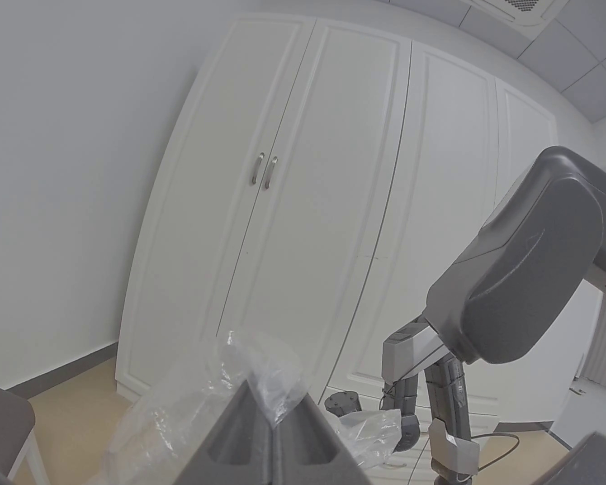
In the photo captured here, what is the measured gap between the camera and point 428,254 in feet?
2.32

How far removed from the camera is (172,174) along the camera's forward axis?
0.73 metres

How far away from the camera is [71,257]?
597mm

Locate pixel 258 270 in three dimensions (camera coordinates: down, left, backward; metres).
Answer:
(0.087, 0.137, -0.708)

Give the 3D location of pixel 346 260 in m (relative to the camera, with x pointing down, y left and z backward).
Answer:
(0.054, -0.133, -0.708)

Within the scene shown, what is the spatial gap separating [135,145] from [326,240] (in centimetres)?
85.9

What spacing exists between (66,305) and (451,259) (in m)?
1.40

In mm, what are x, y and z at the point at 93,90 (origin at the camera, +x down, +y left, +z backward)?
(-513, 655, -490)

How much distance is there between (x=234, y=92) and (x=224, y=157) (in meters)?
0.26

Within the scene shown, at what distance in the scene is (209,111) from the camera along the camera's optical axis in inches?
29.05

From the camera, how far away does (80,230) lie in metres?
0.62

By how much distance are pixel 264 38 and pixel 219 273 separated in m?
0.94

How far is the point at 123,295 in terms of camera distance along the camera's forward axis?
3.010 feet

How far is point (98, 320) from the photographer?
787 mm

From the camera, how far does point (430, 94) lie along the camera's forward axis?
2.419ft

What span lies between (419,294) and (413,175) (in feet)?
1.24

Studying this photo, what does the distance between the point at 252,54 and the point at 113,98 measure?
0.55 metres

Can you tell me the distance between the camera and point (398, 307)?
0.70 metres
